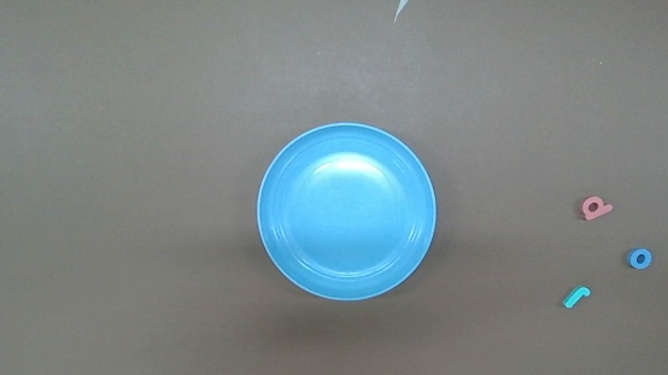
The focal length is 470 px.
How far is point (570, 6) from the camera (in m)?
0.498
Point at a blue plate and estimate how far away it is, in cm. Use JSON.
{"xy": [346, 204], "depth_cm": 53.7}
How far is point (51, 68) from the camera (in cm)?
51.1
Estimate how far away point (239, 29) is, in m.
0.504
